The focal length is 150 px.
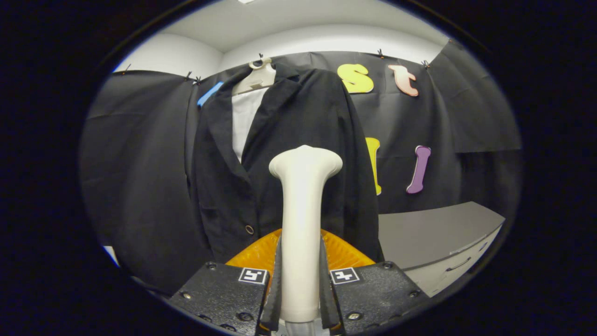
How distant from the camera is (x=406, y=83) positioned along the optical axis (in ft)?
1.845

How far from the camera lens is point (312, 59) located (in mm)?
683

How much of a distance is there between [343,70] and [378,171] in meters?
0.680

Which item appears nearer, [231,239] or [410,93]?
[231,239]

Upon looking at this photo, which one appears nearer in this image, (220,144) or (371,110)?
(220,144)

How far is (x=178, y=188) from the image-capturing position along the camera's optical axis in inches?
26.69

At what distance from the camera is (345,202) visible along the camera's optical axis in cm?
27.4

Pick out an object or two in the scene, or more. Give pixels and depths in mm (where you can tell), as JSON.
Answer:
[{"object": "white shirt", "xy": [243, 122], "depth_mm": 301}, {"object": "jacket", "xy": [288, 124], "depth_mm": 281}, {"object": "grey cabinet", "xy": [433, 233]}, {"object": "round button", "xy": [249, 229], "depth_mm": 275}, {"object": "pale hanger", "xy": [257, 78]}, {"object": "steamer", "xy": [302, 224], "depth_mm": 115}]

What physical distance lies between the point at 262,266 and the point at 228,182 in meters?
0.250

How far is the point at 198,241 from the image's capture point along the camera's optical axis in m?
0.720

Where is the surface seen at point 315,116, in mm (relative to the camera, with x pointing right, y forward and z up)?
(26, 275, 119)

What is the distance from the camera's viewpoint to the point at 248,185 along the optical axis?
27.5 centimetres

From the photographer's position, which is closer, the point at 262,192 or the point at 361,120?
the point at 262,192

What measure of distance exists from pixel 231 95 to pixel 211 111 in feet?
0.238

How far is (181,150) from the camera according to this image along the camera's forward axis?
0.720m

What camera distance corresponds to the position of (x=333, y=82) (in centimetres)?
28.8

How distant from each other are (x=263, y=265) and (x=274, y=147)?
0.241 meters

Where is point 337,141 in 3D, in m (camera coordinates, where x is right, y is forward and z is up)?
(0.066, 0.273, 0.063)
